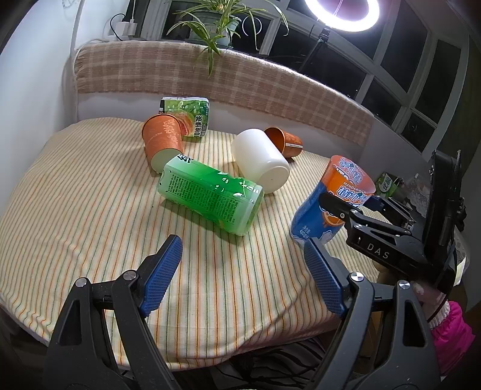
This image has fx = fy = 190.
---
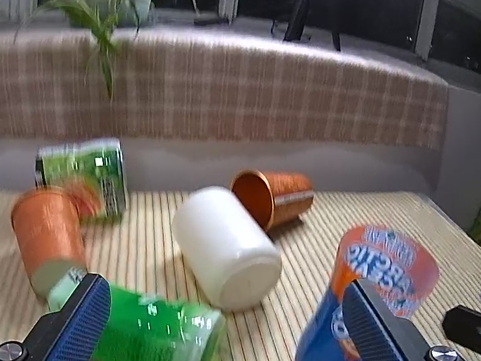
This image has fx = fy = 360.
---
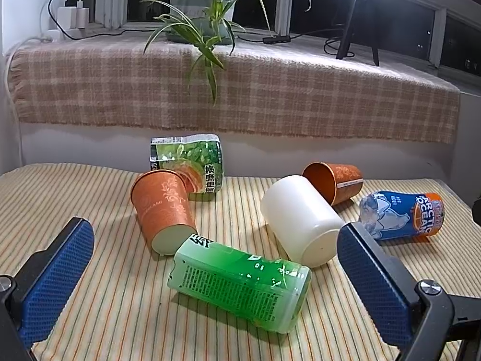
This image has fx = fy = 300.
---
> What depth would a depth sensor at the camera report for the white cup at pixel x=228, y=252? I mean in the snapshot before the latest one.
I'd estimate 268 millimetres.
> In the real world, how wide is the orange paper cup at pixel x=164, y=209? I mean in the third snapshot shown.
Around 61 millimetres, I'd say.
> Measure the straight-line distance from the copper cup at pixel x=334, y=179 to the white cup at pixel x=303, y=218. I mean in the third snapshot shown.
It's about 110 millimetres.
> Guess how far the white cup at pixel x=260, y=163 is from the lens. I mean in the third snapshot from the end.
258 millimetres or so.
